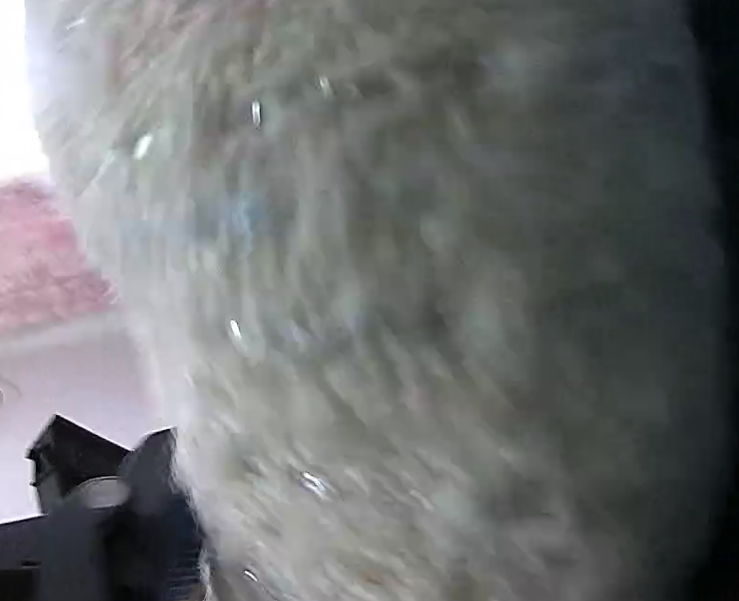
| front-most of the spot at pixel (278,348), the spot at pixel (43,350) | The spot at pixel (278,348) |
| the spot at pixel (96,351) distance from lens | 2.9 m |
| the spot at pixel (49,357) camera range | 2.9 m |
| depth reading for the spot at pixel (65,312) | 3.1 m |
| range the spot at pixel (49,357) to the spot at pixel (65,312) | 0.3 m |
